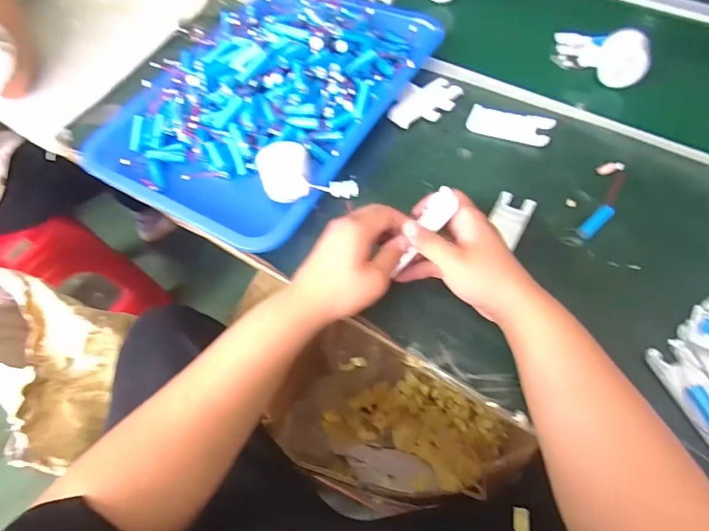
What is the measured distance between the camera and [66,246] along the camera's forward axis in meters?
0.952

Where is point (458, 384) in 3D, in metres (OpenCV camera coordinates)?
(0.105, 0.121, 0.424)

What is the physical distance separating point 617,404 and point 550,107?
16.82 inches

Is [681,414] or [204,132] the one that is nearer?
[681,414]

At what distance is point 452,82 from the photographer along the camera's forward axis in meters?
0.644

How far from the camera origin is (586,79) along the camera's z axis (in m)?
0.664

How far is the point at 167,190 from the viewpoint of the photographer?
578 millimetres

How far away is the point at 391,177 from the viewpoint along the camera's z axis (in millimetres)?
584

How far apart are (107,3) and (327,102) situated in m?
0.553

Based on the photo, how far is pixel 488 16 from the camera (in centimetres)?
80.3

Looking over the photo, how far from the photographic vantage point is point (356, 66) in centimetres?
61.6

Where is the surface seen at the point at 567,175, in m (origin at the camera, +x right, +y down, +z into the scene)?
(0.269, -0.111, 0.558)

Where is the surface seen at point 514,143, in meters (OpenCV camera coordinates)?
(0.212, -0.159, 0.587)

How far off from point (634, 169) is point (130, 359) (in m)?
0.686

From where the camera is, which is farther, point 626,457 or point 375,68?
point 375,68

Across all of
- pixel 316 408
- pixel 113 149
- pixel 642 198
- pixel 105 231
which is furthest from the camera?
pixel 105 231

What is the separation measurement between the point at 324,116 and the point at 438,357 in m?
0.361

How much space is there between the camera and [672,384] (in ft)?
1.311

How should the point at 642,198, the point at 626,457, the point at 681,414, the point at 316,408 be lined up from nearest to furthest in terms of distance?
the point at 626,457
the point at 681,414
the point at 642,198
the point at 316,408

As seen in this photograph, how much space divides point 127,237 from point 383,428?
1.054 m

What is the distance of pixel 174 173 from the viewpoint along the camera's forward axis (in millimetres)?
590

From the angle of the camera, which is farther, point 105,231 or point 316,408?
point 105,231

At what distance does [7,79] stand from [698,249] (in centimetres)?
94.8
